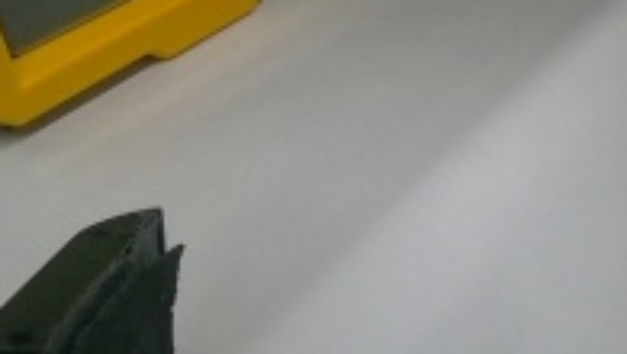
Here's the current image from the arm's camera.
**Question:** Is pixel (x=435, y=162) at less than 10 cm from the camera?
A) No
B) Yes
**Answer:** A)

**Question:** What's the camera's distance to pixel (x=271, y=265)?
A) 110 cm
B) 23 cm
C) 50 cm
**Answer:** B)

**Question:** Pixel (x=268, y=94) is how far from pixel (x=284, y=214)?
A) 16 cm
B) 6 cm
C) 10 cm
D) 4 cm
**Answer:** B)

